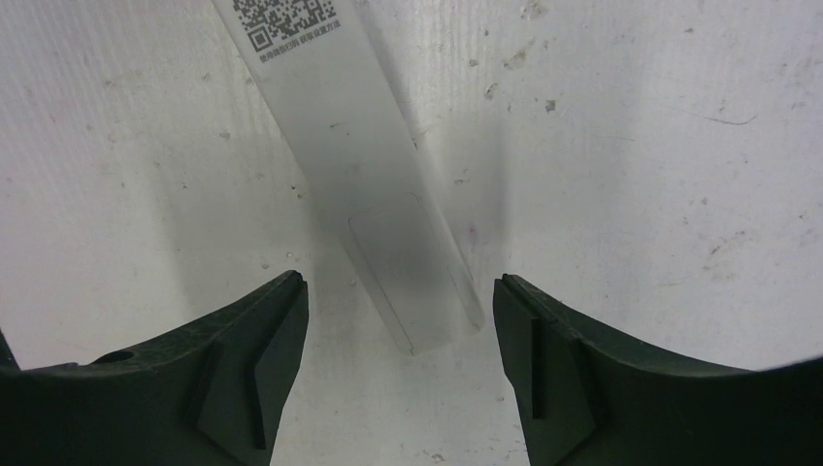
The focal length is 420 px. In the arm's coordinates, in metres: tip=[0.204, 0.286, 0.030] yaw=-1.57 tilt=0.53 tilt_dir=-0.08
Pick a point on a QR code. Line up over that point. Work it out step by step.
QR code: pixel (281, 23)
Spot straight below the gripper: (399, 282)
Gap right in the picture ≈ -0.034 m
Gap up in the picture ≈ 0.082 m
Picture right, in the arm's axes = (cos(yaw), sin(yaw)) = (cos(-1.57), sin(-1.57)) = (0.001, -1.000)
Picture up, in the arm's axes = (-sin(yaw), cos(yaw)) = (1.000, 0.001)
Move = gap right × picture right + gap up × picture up = -0.034 × (0.001, -1.000) + 0.082 × (1.000, 0.001) = (0.082, 0.034) m
New position = tip + move = (0.204, 0.286) + (0.082, 0.034) = (0.286, 0.320) m
Length of the move = √(0.082² + 0.034²) = 0.089 m
Lined up already (within 0.02 m)? 0.089 ≥ 0.02, so no
